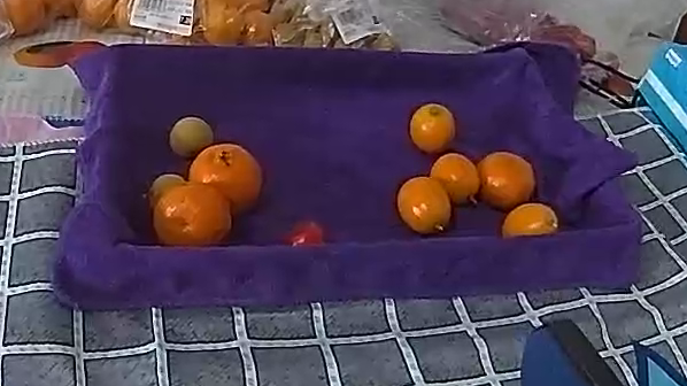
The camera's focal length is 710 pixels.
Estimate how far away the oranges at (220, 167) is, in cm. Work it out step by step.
Actual size ≈ 4.2 cm
Edges: (198, 153), (260, 193)
Size in pixels = √((260 - 198)² + (193 - 153)²) = 74 px
Distance = focal length × actual size / size in pixels = 710 × 4.2 / 74 = 40.3 cm
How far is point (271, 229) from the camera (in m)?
0.415
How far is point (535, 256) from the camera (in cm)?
38.5
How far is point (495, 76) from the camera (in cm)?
54.9
